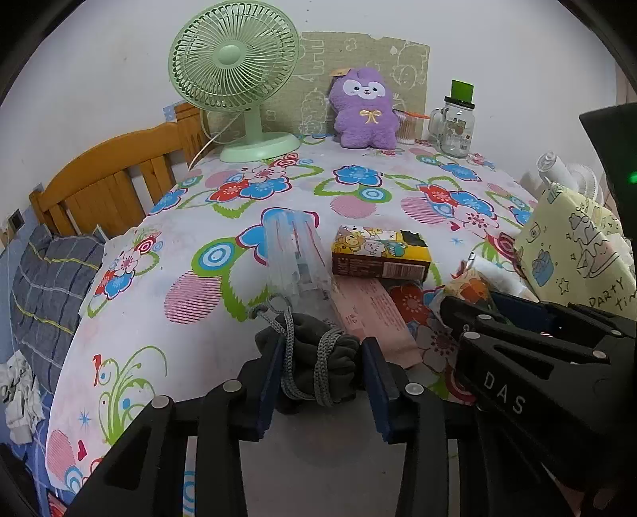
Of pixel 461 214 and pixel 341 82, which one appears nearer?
pixel 461 214

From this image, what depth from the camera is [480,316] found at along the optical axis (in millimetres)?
101

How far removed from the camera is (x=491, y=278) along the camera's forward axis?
16.4cm

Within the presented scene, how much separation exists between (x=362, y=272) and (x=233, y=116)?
568 mm

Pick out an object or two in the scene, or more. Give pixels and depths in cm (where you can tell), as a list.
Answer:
- clear plastic pouch [295,255]
- pink flat packet [374,314]: 15.9 cm
- yellow cartoon tissue pack [380,257]: 16.9 cm
- desk [159,298]: 18.6 cm

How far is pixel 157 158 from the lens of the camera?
0.501 metres

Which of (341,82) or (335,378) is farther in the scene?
(341,82)

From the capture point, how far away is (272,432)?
0.384 feet

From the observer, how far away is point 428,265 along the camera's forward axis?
16.6 cm

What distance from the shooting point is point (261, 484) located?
9.4 centimetres

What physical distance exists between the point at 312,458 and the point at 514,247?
263 millimetres

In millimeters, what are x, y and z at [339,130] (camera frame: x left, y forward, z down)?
(-38, 442, -306)

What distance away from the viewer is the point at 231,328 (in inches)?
6.55

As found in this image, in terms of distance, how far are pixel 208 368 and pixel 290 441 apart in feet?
0.238

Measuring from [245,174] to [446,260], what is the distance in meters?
0.326

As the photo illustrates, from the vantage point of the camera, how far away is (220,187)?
336mm

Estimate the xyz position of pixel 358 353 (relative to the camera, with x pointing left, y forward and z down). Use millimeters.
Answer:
(-18, 113, 36)
